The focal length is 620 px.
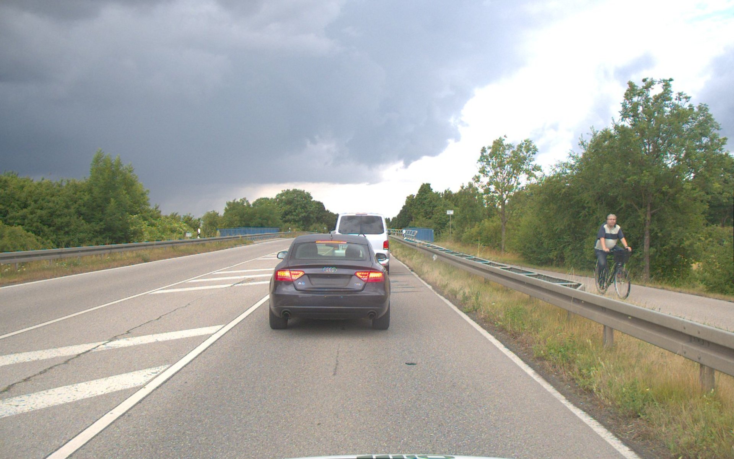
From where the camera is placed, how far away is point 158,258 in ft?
90.3

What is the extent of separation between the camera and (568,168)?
70.9ft

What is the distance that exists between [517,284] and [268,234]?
185ft

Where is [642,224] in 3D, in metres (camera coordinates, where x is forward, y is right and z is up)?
(19.69, 8.60, 0.03)

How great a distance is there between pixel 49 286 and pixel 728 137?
1915 centimetres

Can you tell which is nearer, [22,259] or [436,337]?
[436,337]

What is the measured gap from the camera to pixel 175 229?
4059 centimetres

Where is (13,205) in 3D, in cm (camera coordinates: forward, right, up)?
(2888, -1679, 91)

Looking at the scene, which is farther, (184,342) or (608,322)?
(184,342)

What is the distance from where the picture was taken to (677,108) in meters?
18.9

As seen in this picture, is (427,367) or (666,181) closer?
(427,367)

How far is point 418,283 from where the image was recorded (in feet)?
56.7

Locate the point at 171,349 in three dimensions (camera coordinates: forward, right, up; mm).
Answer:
(7764, -2539, -1486)

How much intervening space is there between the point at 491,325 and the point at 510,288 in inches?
121

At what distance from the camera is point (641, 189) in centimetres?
2046

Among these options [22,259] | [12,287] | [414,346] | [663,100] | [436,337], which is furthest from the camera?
[663,100]

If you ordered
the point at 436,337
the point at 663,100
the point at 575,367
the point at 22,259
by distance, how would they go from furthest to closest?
the point at 663,100
the point at 22,259
the point at 436,337
the point at 575,367

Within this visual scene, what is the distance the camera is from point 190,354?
7493 millimetres

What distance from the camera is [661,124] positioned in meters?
17.4

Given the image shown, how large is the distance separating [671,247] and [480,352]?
556 inches

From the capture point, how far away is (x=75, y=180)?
106 ft

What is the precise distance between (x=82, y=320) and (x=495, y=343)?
6.57 m

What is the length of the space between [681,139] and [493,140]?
16891mm
